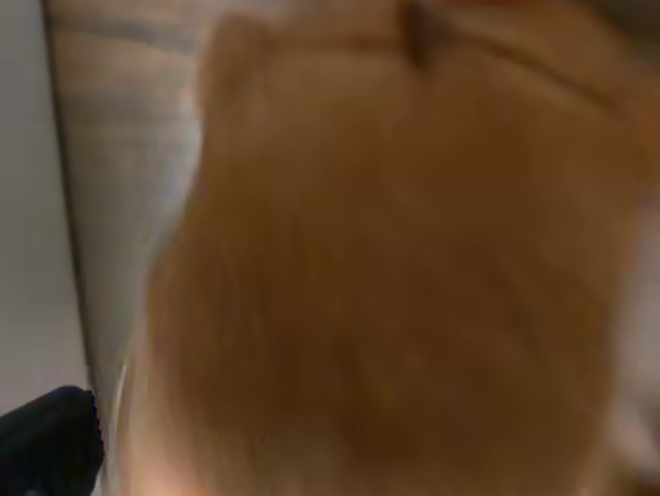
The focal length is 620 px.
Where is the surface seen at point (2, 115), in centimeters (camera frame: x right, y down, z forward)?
(-6.5, -2.6, 12.8)

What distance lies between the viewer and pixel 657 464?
145mm

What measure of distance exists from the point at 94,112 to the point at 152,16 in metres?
0.026

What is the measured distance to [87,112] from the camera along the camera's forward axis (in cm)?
14.3

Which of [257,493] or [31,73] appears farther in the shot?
[31,73]

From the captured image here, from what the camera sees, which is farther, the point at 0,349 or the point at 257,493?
the point at 0,349

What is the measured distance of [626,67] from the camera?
11.4 centimetres

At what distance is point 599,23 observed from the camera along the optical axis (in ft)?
0.371

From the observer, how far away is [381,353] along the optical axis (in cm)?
8.1

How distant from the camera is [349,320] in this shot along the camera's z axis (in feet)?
0.265

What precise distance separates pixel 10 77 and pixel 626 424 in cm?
15.5

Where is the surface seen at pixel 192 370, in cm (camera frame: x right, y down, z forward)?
(-1.8, 1.6, 8.4)

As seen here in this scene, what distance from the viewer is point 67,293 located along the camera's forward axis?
157 mm

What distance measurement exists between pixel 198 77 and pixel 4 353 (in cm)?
7.0

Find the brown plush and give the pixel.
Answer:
[393,261]

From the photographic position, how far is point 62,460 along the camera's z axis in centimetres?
9.3

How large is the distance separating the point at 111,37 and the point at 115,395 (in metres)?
0.091
